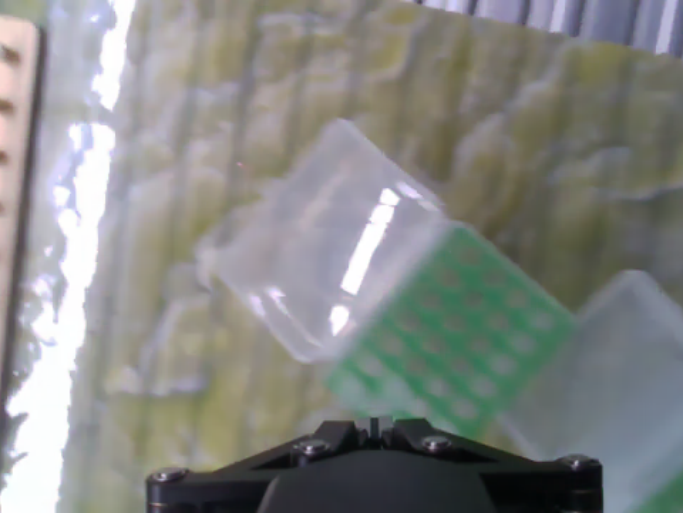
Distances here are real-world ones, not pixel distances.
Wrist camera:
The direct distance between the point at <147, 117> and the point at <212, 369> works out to 0.20 m.
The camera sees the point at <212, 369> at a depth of 0.51 m.
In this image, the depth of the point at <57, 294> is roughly 0.52 m.
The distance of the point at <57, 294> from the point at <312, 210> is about 0.21 m.
